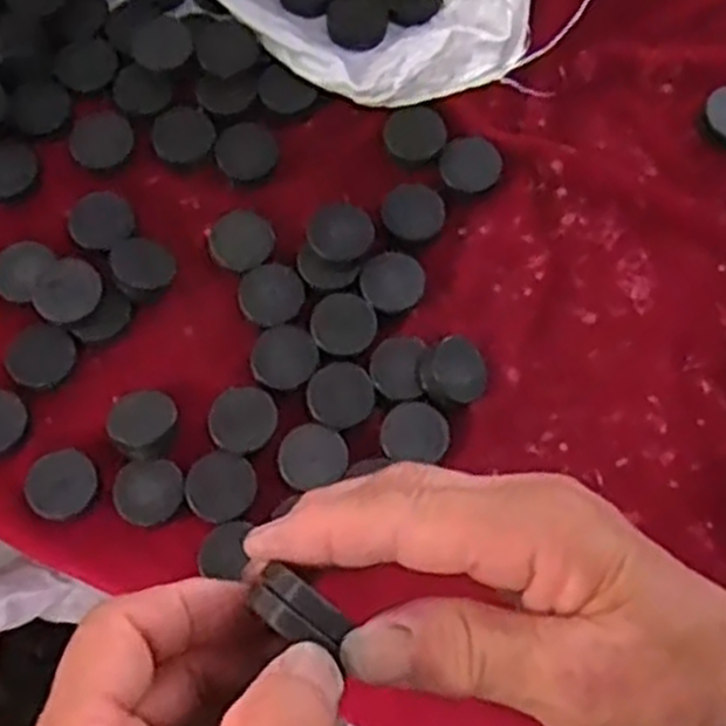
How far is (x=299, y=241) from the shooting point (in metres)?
0.47

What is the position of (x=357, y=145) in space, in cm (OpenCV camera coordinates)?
(-0.3, -11.7, 48.9)

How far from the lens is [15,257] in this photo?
18.25 inches

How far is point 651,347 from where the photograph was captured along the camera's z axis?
0.47m

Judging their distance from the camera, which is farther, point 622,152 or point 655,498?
point 622,152

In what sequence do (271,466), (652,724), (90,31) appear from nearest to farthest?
(652,724), (271,466), (90,31)

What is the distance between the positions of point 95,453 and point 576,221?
0.900ft

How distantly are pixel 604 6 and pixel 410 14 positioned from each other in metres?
0.11

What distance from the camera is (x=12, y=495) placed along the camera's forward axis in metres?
0.43

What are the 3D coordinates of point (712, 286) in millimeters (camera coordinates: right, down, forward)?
(184, -41, 479)

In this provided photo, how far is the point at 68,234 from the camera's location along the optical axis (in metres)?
0.47

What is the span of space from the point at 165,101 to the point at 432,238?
0.528 ft

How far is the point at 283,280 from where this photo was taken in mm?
463

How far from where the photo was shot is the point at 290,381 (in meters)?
0.45

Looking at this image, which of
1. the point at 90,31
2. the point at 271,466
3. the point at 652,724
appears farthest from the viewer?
the point at 90,31

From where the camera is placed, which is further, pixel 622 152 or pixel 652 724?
pixel 622 152

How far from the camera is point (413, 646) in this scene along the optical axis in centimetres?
22.6

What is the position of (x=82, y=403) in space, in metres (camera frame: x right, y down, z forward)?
(-0.138, 0.020, 0.449)

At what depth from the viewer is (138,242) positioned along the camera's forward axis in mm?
461

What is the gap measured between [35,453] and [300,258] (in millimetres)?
160

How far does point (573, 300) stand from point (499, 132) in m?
0.10

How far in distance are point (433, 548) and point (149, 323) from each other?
27.7cm

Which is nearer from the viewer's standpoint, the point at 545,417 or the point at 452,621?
the point at 452,621
